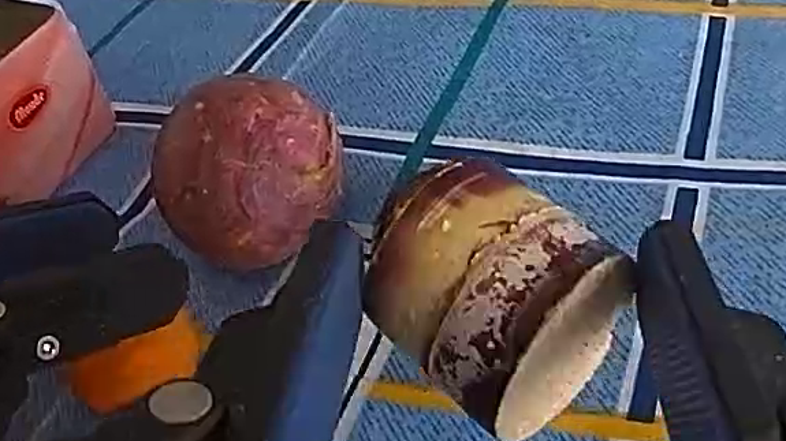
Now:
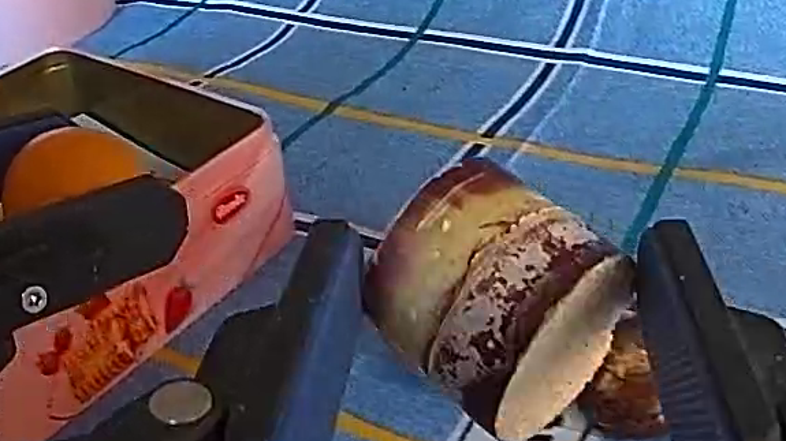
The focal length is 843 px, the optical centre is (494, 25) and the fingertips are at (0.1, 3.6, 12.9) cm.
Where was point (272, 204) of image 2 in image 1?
[80, 96]
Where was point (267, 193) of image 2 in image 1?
[72, 85]
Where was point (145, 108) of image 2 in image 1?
out of view
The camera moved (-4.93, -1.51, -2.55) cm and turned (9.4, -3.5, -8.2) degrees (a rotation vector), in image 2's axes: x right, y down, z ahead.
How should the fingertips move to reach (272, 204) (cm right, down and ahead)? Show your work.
Match in image 1: (80, 96)
Lens distortion: too large to triangulate
Depth by eye ~ 28.3 cm
Right of the camera ~ -7.8 cm
Down from the camera ~ 6.2 cm
From the fingertips = (right, down, depth) - fingertips = (-7.8, 6.2, 28.3) - (0.1, 3.6, 12.9) = (-7.9, 2.6, 15.4) cm
Between the fingers? no
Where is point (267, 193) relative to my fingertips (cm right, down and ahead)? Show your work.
Match in image 1: (72, 85)
Lens distortion: too large to triangulate
Depth by eye ~ 28.0 cm
Right of the camera ~ -7.9 cm
Down from the camera ~ 5.8 cm
From the fingertips = (right, down, depth) - fingertips = (-7.9, 5.8, 28.0) - (0.1, 3.6, 12.9) = (-8.0, 2.2, 15.1) cm
Between the fingers? no
